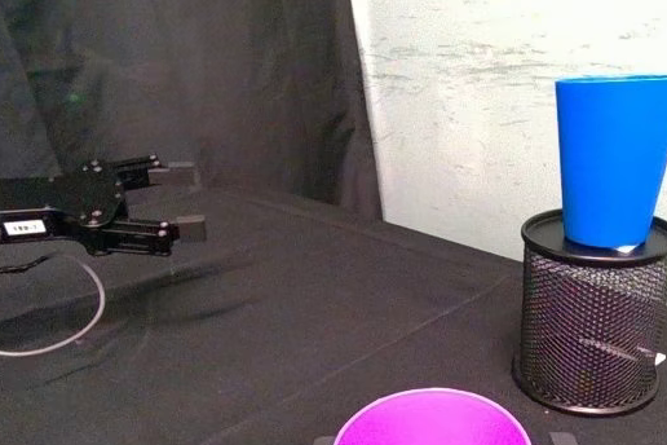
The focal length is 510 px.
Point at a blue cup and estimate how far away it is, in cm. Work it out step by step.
Pixel: (618, 119)
Edge pixels: (623, 76), (623, 246)
Apparent size = 246 − 76 = 170 px
Physical size ≈ 8.4 cm
Distance = focal length × physical size / apparent size = 510 × 8.4 / 170 = 25.2 cm
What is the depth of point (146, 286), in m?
0.50
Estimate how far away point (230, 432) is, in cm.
29.4
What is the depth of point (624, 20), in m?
0.61
